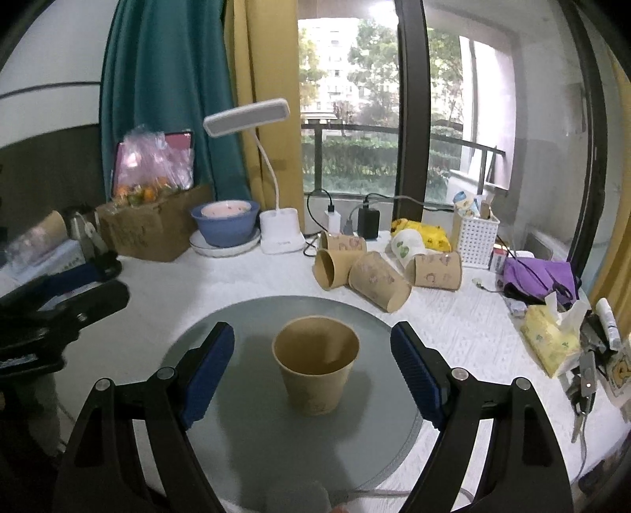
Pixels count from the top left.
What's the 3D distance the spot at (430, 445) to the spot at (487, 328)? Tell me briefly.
Just about 8.7 inches.
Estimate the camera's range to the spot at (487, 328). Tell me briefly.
11.7 inches from the camera.
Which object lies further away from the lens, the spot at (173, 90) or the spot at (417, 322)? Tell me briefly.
The spot at (173, 90) is the farther one.
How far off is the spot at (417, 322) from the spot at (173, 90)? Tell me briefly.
About 30.8 inches.
